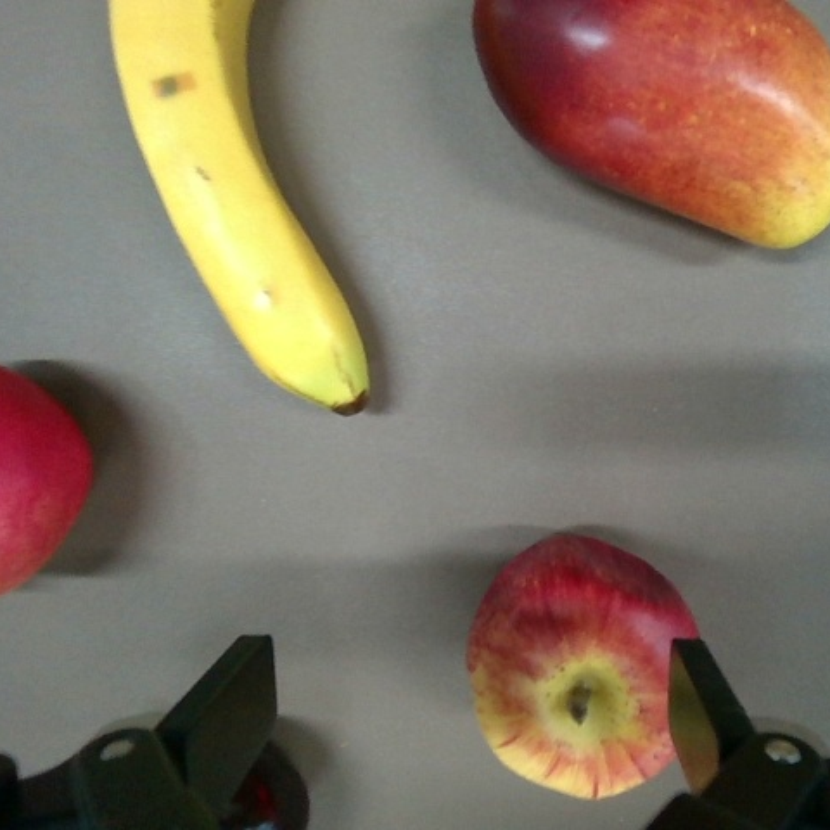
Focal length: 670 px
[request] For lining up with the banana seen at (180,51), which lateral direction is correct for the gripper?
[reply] left
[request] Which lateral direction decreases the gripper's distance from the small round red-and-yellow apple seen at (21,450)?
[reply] left
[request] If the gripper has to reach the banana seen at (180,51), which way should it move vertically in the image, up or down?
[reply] up
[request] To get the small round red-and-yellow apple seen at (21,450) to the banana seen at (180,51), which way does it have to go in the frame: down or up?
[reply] up
